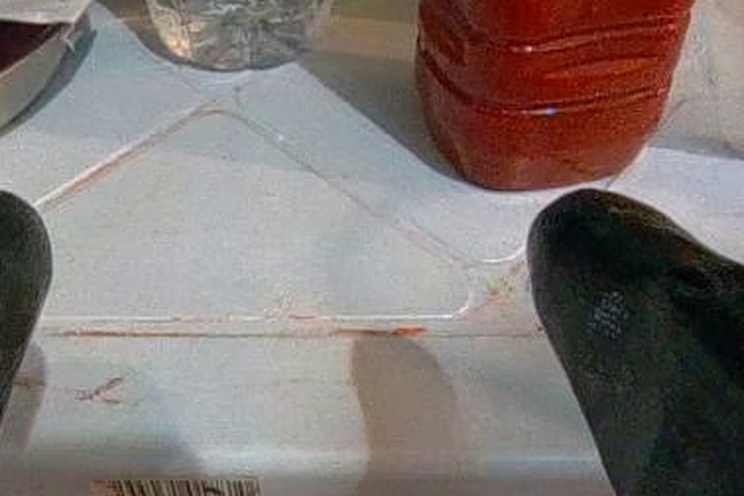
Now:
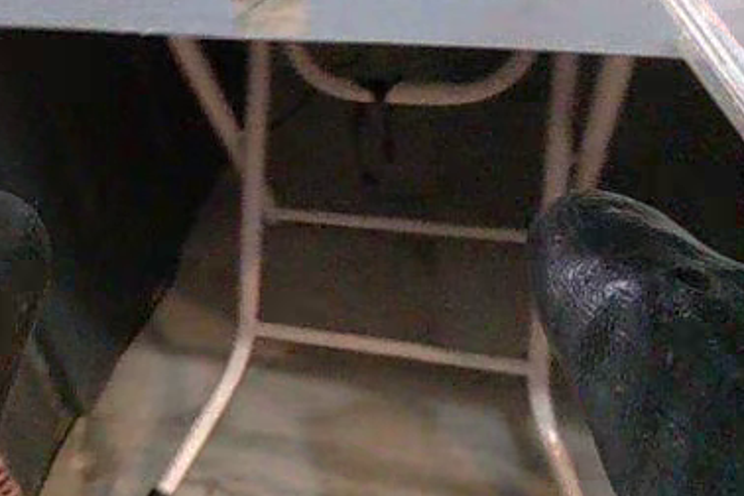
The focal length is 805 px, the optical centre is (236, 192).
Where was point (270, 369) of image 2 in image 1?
out of view
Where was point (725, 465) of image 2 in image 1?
on the gripper
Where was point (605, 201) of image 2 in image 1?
on the gripper
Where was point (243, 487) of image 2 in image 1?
out of view
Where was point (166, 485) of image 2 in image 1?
out of view
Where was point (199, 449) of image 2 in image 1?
out of view
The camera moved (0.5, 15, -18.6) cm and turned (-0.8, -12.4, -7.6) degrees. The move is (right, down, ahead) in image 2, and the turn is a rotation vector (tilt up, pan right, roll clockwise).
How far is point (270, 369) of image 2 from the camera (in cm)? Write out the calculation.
Match in image 1: out of view, so can't triangulate
Depth ≈ 104.2 cm
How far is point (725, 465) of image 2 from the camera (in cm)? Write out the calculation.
Match in image 1: it moves with the camera, so can't triangulate
Depth ≈ 6.5 cm
